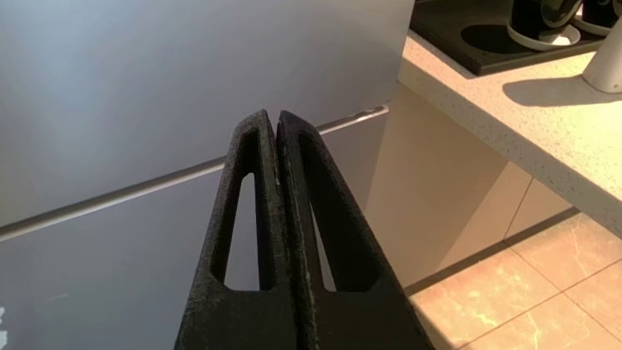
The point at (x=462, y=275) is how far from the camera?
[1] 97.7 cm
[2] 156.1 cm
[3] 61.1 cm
[2]
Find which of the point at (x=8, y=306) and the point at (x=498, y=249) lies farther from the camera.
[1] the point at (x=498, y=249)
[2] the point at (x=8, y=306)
[1]
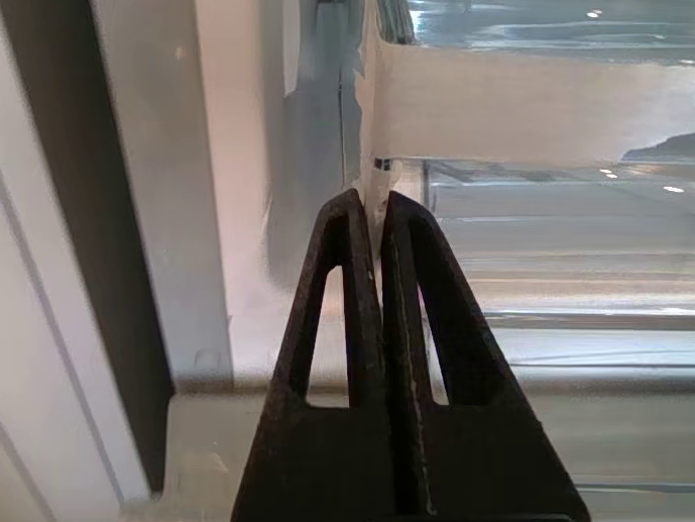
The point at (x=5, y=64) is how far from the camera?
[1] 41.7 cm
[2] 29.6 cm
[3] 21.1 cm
[3]
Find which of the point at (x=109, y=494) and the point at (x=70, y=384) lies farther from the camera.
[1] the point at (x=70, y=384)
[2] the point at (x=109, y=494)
[2]
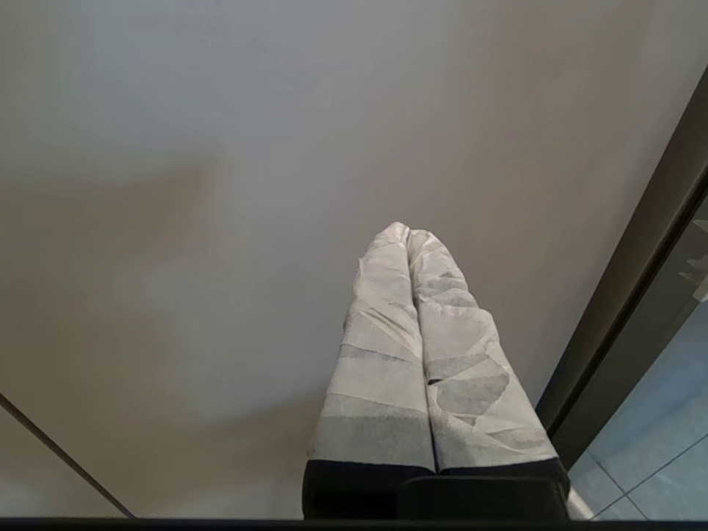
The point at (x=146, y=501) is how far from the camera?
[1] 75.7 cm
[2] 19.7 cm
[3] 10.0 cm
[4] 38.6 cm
[4]
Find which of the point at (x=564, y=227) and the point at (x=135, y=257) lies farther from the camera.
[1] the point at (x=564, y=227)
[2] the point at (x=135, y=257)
[1]
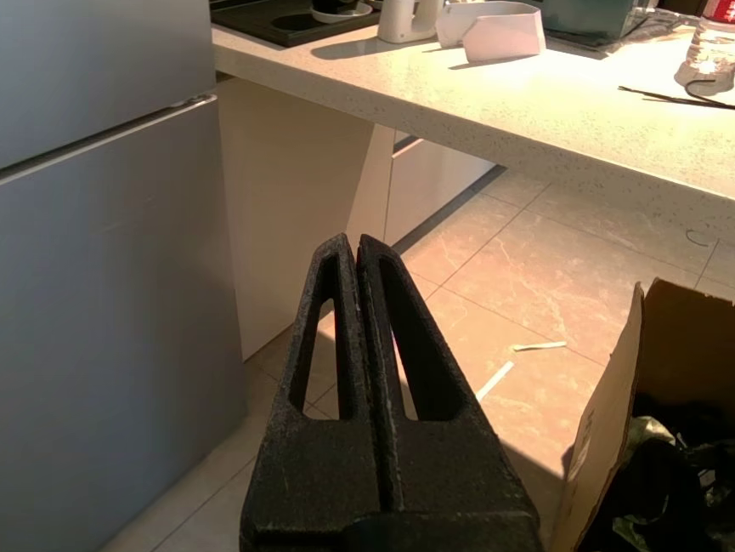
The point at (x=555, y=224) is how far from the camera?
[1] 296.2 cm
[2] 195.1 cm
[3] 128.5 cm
[2]
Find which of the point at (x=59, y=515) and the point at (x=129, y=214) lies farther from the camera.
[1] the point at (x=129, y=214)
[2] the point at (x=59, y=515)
[2]
